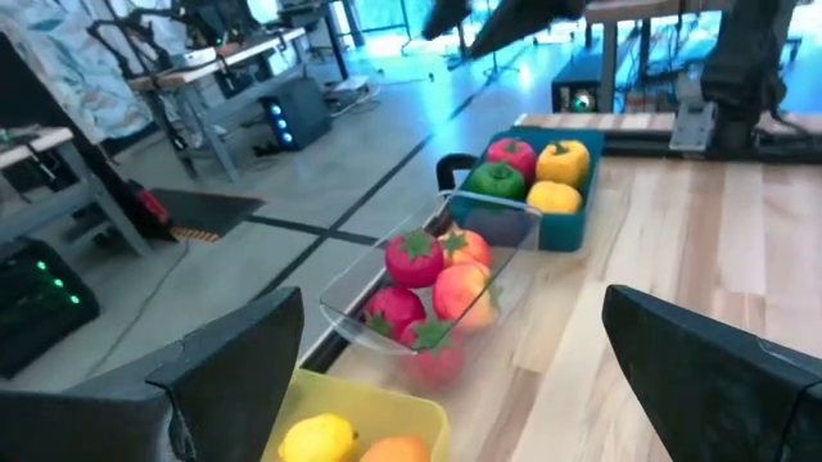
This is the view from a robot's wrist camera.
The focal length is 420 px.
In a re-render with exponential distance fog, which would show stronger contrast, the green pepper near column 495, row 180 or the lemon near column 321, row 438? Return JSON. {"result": "the lemon"}
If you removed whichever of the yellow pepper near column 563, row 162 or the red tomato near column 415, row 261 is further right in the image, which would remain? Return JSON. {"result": "the red tomato"}
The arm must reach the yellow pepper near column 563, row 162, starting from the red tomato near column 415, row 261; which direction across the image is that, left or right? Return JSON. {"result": "right"}
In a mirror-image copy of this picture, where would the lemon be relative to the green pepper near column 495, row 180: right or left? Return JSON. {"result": "right"}
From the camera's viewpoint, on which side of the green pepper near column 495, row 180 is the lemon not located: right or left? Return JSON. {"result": "right"}
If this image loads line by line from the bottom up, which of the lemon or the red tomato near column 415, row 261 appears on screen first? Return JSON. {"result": "the lemon"}
